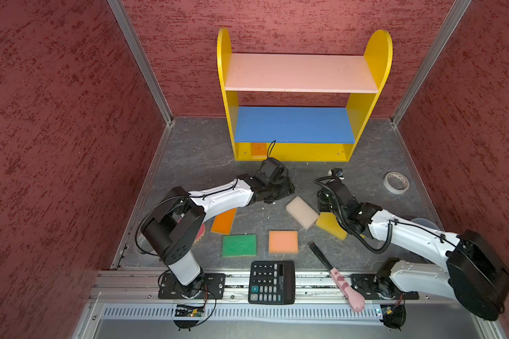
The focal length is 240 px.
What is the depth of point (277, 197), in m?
0.81
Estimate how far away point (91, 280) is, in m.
0.74
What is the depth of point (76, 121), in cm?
68.3
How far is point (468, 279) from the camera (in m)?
0.42
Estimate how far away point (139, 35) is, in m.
0.94
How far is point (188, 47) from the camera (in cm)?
97.1
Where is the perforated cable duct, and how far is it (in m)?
(115, 312), 0.708 m
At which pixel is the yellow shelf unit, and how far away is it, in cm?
(299, 133), 91.9 cm
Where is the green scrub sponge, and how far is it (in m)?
(233, 245), 0.823 m
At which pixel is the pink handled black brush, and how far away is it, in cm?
(357, 303), 70.8 cm
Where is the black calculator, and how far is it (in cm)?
(272, 282), 74.1 cm
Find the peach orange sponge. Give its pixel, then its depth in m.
(279, 242), 0.820 m
